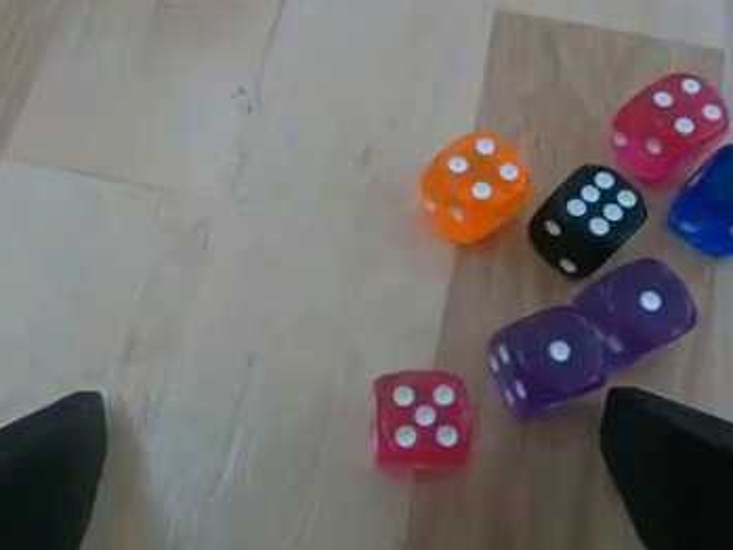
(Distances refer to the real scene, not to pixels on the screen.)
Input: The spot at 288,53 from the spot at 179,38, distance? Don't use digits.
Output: two centimetres
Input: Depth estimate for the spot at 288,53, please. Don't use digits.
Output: fourteen centimetres
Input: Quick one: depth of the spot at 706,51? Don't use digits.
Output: fourteen centimetres
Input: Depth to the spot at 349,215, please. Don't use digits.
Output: twelve centimetres
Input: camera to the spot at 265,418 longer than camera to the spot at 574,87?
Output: no
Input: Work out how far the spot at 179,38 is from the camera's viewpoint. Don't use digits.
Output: fourteen centimetres
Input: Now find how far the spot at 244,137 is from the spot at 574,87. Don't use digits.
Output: seven centimetres
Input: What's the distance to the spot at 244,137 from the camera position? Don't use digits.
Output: thirteen centimetres
